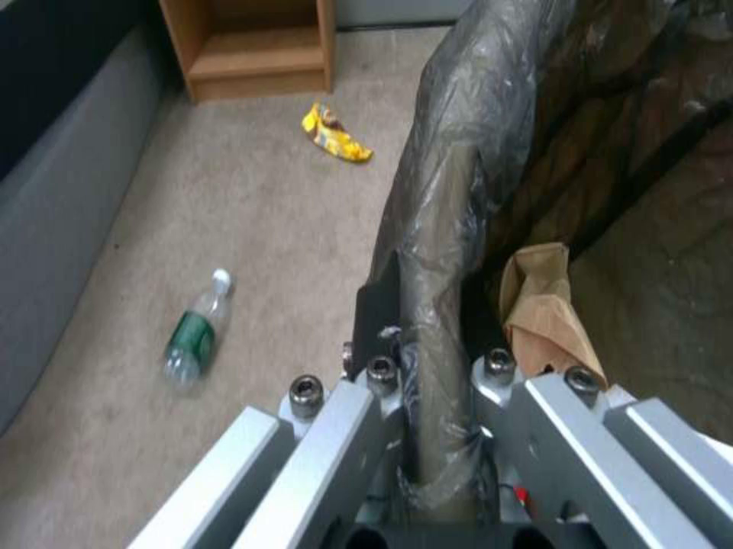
more remote of the crumpled brown paper bag at x=544, y=309 and the yellow wrapper at x=336, y=137:
the yellow wrapper
additional distance the plastic bottle at x=196, y=332 beyond the surface at x=492, y=58:
0.445 metres
the surface at x=697, y=303 or the surface at x=297, y=197 nearer camera:
the surface at x=697, y=303
estimated depth of the surface at x=677, y=245:
0.210 metres
depth margin the surface at x=21, y=502 over the surface at x=679, y=57:
0.335 metres
the surface at x=661, y=308 depth:
0.225 metres
dist the plastic bottle at x=196, y=332 to the surface at x=679, y=57:
0.576 metres
3D distance between the crumpled brown paper bag at x=544, y=309 and the yellow wrapper at x=336, y=137:
0.701 metres
